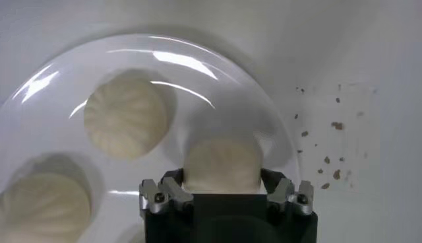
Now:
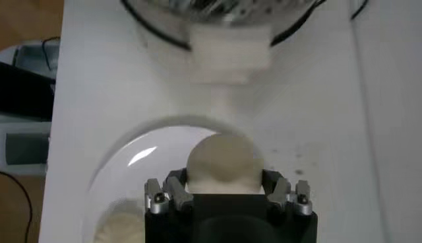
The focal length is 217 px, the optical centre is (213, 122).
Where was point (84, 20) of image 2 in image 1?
out of view
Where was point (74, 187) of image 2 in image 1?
out of view
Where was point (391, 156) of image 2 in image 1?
out of view
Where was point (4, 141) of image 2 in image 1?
out of view
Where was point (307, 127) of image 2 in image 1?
[358, 55]
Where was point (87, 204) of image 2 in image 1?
out of view
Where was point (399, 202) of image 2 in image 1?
out of view
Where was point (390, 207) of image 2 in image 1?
out of view
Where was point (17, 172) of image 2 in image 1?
out of view
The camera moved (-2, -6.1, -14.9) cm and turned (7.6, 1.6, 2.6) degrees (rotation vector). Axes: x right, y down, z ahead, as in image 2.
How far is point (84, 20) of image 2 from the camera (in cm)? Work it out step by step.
Same point in image 1: out of view, so can't triangulate
Estimated depth ≈ 42.1 cm
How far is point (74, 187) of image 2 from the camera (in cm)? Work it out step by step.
Same point in image 1: out of view, so can't triangulate
Estimated depth ≈ 36.8 cm
